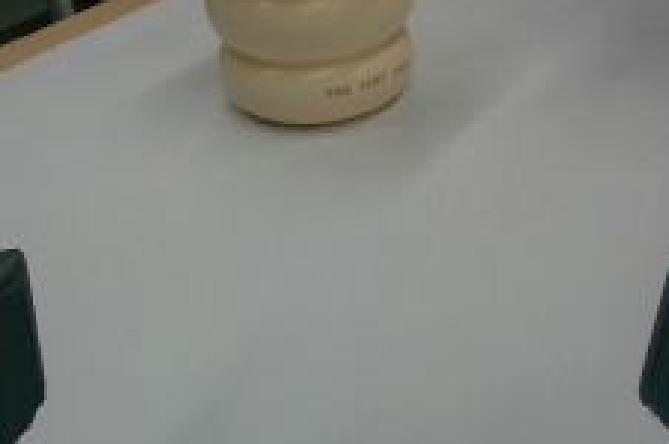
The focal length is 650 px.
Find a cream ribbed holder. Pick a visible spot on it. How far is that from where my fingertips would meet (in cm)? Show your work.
Where the fingertips would meet: pixel (353, 316), depth ≈ 11.2 cm
Cream ribbed holder: pixel (309, 37), depth ≈ 28.8 cm
Forward = object depth - fingertip depth = 28.8 - 11.2 = 17.6 cm
Right of the fingertips ≈ -0.4 cm
Down from the fingertips ≈ -12.2 cm
Straight-line distance = √(forward² + right² + down²) = √(17.6² + (-0.4)² + (-12.2)²) = 21.4 cm
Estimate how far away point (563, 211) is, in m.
0.26
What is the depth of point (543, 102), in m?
0.33
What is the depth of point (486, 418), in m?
0.19
